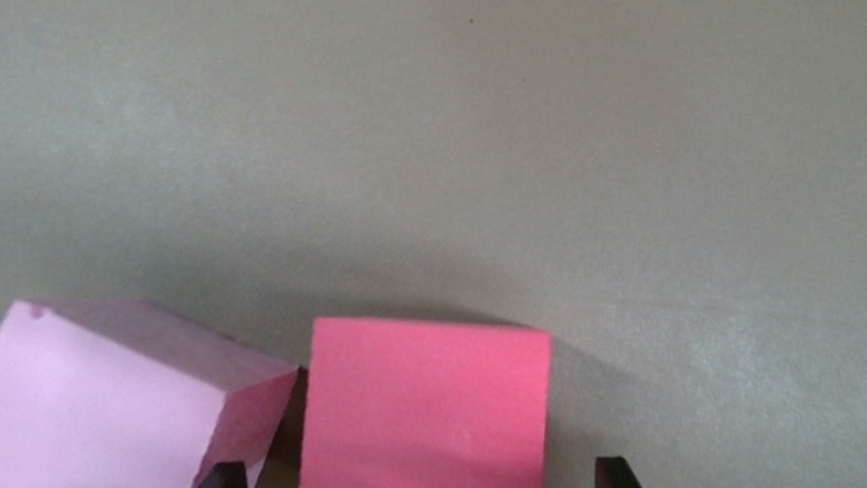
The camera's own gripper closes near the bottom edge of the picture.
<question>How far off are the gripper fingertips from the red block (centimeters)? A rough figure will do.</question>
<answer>3</answer>
